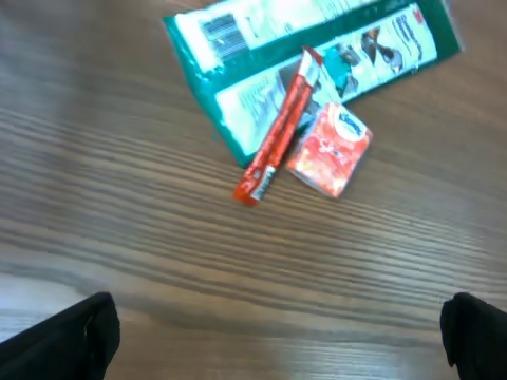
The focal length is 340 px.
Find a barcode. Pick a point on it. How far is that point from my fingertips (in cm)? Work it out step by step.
Where the fingertips would meet: pixel (281, 312), depth ≈ 9.5 cm
Barcode: pixel (226, 40), depth ≈ 29.6 cm
Ahead = object depth - fingertip depth = 29.6 - 9.5 = 20.1 cm
Right of the fingertips ≈ -5.0 cm
Down from the fingertips ≈ -16.4 cm
Straight-line distance = sqrt(ahead^2 + right^2 + down^2) = sqrt(20.1^2 + (-5.0)^2 + (-16.4)^2) = 26.4 cm
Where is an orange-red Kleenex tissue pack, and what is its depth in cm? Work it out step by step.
Location: (334, 141)
Edge pixels: (310, 184), (351, 113)
Apparent size = sqrt((351 - 310)^2 + (184 - 113)^2) = 82 px
Actual size ≈ 7.5 cm
Depth = focal length * actual size / apparent size = 340 * 7.5 / 82 = 31.1 cm
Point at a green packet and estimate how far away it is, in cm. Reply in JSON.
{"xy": [379, 38], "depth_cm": 34.5}
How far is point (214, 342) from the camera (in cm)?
30.6
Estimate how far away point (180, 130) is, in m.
0.300
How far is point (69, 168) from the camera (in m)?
0.275
